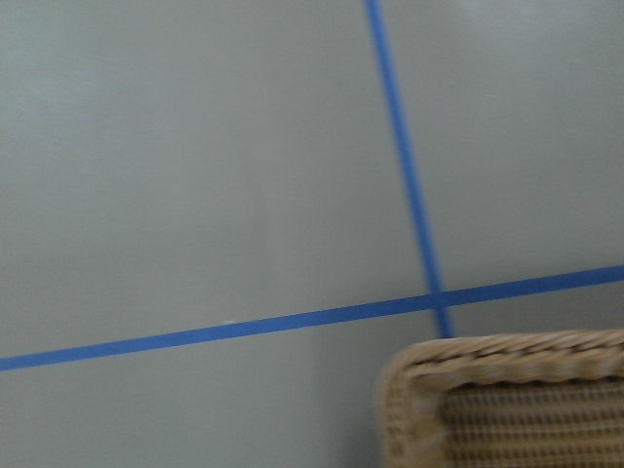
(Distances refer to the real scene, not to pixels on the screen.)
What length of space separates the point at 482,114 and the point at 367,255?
0.127m

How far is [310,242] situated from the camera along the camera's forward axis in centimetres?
32.6

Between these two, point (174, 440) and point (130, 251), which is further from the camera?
point (130, 251)

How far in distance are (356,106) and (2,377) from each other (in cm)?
34.8

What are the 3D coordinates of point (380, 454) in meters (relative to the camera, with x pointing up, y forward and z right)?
(-0.143, 0.296, 0.045)

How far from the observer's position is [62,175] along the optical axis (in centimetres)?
36.7

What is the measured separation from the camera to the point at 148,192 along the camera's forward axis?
352 mm

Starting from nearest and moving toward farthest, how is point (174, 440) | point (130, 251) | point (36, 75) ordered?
point (174, 440) < point (130, 251) < point (36, 75)

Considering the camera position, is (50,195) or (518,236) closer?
(518,236)

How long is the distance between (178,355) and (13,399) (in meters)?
0.144

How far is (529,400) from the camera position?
27.5cm

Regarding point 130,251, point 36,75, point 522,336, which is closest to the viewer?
point 522,336

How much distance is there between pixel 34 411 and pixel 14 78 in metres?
0.277

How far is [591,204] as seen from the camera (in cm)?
29.7

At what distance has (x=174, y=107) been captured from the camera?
0.356 m

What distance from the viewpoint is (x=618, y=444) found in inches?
10.41

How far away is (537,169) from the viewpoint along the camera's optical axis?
1.004 feet

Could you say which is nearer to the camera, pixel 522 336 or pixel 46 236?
pixel 522 336

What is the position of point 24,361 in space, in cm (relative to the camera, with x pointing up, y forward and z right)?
(-9.9, 35.5, -22.6)

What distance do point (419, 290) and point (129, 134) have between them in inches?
10.00

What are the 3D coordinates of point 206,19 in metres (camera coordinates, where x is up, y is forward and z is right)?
(0.172, 0.360, -0.084)

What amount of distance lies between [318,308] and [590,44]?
10.31 inches

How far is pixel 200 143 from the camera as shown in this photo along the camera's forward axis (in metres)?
0.349
